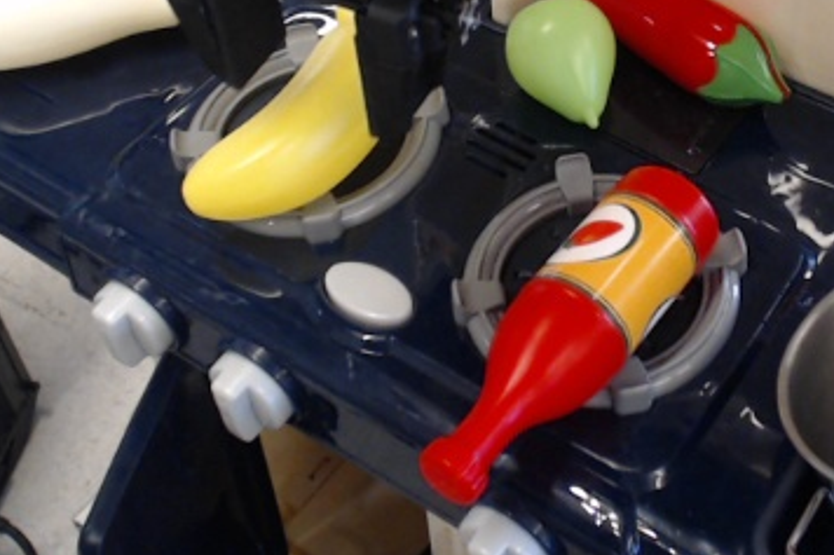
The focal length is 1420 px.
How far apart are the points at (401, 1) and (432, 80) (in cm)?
5.0
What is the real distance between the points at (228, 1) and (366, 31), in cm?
5.6
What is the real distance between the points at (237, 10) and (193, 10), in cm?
1.6
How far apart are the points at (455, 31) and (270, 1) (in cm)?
8.0
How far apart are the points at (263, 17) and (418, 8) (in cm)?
7.4
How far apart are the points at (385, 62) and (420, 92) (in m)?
0.03
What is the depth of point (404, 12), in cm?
35.3
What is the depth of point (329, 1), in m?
0.37
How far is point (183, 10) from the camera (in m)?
0.39
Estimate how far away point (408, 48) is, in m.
0.36
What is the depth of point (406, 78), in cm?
36.9
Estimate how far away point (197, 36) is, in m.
0.39
